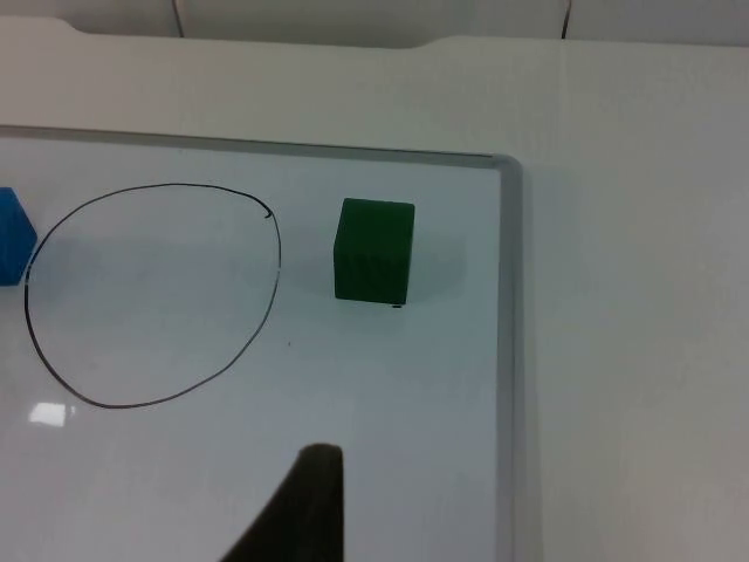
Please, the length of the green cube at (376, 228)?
7 centimeters.
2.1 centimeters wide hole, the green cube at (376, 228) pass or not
No.
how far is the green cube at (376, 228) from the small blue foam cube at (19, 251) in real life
25 centimeters.
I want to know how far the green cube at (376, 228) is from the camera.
46 centimeters.
